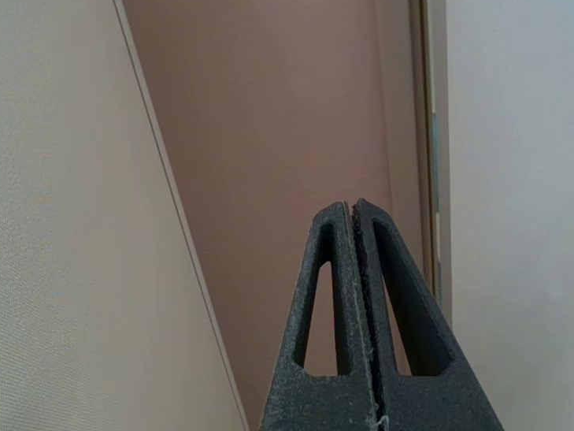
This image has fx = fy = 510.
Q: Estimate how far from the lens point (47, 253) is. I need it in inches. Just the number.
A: 11.4
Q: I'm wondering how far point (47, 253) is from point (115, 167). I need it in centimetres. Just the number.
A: 13.6
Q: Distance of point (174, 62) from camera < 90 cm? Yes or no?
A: yes
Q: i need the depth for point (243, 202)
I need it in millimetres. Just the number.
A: 643
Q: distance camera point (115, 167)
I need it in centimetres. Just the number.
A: 41.2
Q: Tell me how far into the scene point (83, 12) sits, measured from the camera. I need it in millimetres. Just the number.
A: 408
